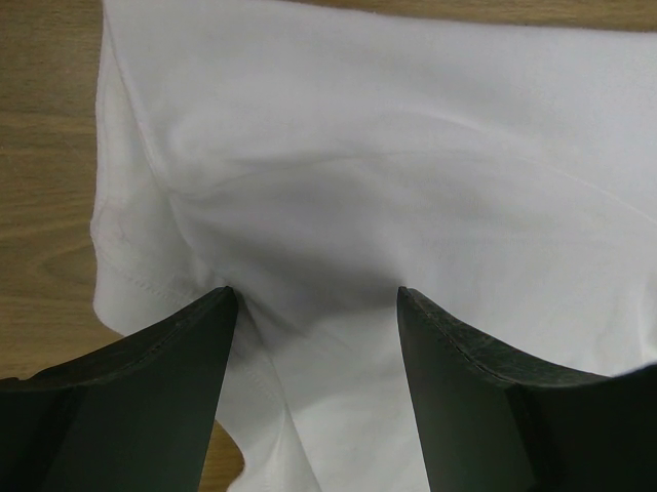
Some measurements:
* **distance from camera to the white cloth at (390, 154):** 138 millimetres.
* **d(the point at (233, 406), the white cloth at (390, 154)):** 121 millimetres.
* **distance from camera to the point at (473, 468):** 75 millimetres.
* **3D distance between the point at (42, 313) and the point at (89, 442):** 112 millimetres.
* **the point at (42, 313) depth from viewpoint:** 149 millimetres.
